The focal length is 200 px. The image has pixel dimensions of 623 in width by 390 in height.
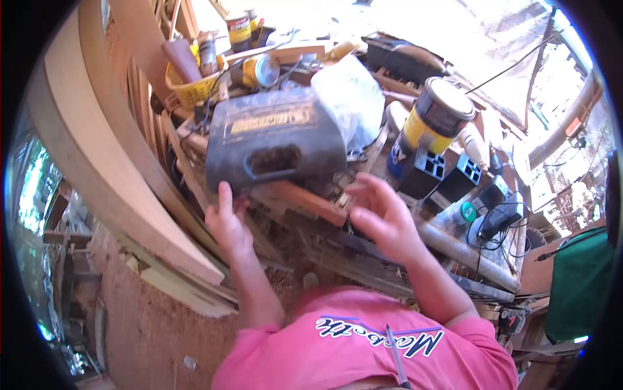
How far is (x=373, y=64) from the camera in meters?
0.60

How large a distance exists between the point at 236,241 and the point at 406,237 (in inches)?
10.82

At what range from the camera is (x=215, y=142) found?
34.5cm

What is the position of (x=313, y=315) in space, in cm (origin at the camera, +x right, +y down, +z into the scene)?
(-0.4, 18.9, 27.6)

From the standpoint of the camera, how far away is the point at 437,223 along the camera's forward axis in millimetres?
417

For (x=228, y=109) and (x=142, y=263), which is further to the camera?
(x=142, y=263)

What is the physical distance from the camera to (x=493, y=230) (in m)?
0.38

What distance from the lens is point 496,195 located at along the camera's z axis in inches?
13.13

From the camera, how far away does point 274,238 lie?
1.46 meters

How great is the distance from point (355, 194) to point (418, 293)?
22.1 centimetres

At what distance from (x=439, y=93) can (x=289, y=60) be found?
1.551ft

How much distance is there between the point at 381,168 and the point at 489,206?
31.5 cm

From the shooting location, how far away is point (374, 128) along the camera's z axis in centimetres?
41.7

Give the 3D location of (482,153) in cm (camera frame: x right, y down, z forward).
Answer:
(46.5, -12.1, 40.5)

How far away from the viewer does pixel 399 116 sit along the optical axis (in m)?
0.46

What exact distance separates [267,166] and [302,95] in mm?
183

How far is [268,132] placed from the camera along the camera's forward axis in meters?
0.36

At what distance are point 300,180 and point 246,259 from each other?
7.28 inches

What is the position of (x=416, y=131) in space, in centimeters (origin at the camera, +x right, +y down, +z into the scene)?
(18.8, -12.2, 32.7)
